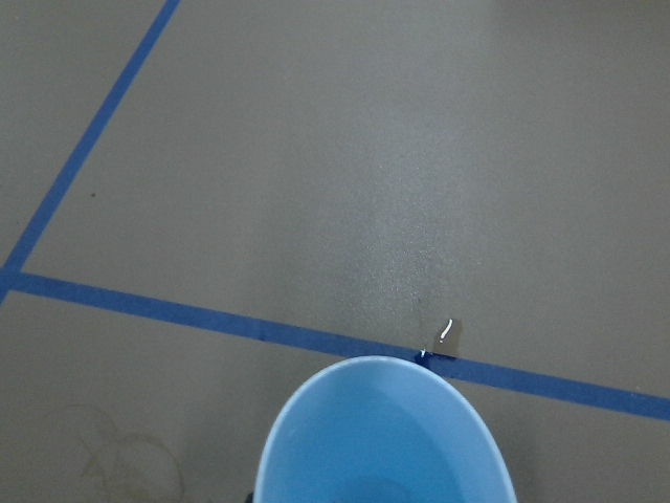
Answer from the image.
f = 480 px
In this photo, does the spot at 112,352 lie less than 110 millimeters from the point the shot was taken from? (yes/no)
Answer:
No
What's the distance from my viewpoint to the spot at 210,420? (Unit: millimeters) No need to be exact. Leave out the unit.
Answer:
208
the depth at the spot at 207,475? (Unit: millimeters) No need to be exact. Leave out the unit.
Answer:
198
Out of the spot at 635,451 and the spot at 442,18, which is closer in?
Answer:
spot at 635,451
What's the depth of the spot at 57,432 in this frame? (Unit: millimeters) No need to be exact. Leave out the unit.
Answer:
206
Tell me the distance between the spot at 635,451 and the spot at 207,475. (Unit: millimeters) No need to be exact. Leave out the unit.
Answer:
180
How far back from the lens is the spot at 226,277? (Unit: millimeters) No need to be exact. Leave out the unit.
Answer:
242
